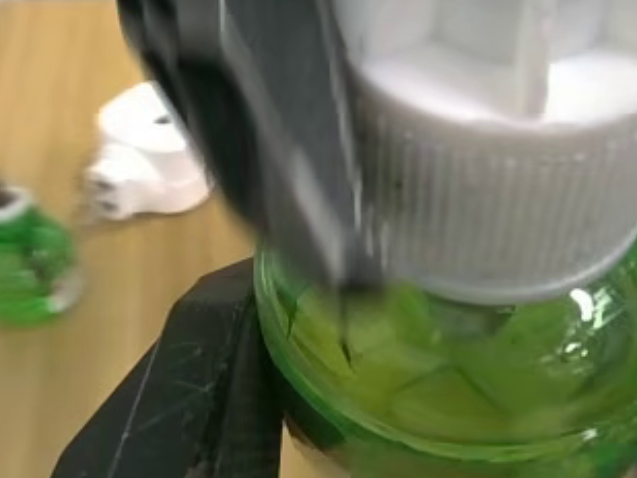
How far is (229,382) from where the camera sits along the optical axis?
0.068m

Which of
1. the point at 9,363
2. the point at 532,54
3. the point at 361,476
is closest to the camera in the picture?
the point at 532,54

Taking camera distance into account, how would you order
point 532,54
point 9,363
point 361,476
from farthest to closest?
point 9,363
point 361,476
point 532,54

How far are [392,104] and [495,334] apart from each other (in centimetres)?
2.1

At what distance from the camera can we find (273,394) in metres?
0.079

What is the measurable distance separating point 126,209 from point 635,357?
14.07 inches

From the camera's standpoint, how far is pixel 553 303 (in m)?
0.061

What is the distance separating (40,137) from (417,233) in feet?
1.433

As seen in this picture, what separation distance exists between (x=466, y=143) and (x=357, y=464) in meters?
0.034

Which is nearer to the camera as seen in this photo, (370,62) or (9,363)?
(370,62)

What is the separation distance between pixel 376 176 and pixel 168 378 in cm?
2.6

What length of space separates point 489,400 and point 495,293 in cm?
1.1

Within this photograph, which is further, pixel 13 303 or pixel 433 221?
pixel 13 303

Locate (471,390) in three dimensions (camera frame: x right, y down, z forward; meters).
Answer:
(0.012, 0.012, 0.064)

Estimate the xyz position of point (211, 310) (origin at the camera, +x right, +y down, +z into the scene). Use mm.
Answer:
(-10, 6, 76)

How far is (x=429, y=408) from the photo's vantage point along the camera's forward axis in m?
0.065

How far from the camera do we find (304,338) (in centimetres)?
7.0

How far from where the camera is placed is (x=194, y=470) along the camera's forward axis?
0.203 feet

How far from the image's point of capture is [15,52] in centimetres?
53.3

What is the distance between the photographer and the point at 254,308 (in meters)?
0.077

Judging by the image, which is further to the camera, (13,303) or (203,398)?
(13,303)

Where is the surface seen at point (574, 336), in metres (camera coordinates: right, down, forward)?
(0.020, 0.008, 0.063)

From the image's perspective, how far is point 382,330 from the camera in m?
0.065
